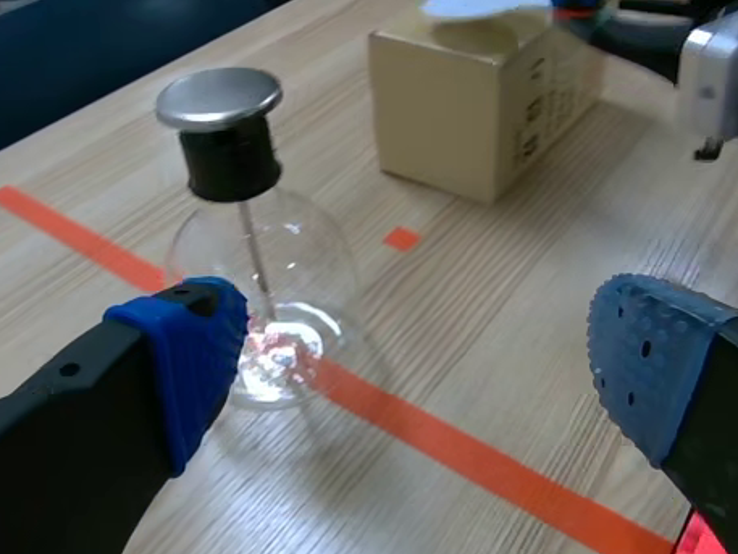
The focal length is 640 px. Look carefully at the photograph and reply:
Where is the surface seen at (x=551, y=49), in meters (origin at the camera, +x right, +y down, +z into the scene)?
(0.116, -0.145, 0.402)

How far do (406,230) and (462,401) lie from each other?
14.1 cm

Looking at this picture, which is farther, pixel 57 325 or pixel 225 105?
pixel 57 325

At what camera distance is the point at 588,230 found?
396mm

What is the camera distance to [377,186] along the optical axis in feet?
1.50

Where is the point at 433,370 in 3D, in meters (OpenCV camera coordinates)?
(0.033, 0.048, 0.327)

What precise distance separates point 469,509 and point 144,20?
640 mm

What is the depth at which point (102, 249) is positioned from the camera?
1.434 feet

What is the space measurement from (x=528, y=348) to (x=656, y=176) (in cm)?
18.3

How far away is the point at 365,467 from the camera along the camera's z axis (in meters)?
0.29

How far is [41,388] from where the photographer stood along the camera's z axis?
0.08 metres

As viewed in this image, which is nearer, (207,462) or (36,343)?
(207,462)

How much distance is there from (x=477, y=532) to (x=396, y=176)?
10.66 inches

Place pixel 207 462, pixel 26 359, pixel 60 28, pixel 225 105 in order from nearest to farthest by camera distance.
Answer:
pixel 225 105 < pixel 207 462 < pixel 26 359 < pixel 60 28

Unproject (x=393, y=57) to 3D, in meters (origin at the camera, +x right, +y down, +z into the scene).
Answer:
(0.015, -0.139, 0.401)

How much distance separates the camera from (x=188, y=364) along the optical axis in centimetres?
10.8

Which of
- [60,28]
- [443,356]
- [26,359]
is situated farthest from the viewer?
[60,28]

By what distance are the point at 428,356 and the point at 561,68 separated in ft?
0.74

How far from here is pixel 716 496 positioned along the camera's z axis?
94mm

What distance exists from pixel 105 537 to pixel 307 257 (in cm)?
19.8

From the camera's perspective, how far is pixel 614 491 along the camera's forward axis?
0.879 ft

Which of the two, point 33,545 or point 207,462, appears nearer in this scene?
point 33,545

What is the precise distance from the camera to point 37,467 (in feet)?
0.25
